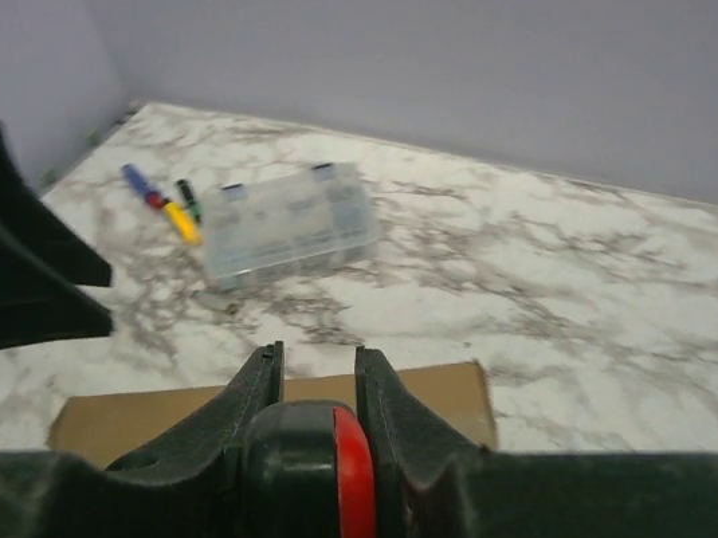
Straight-line distance, point x=164, y=23 to point x=149, y=79?
A: 0.069 m
B: 0.243 m
C: 0.130 m

C

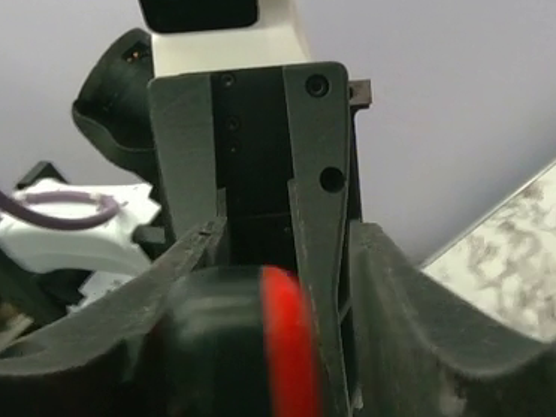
Straight-line distance, point x=126, y=14 to point x=440, y=199?
A: 0.108 m
B: 0.460 m
C: 0.053 m
D: 0.223 m

B

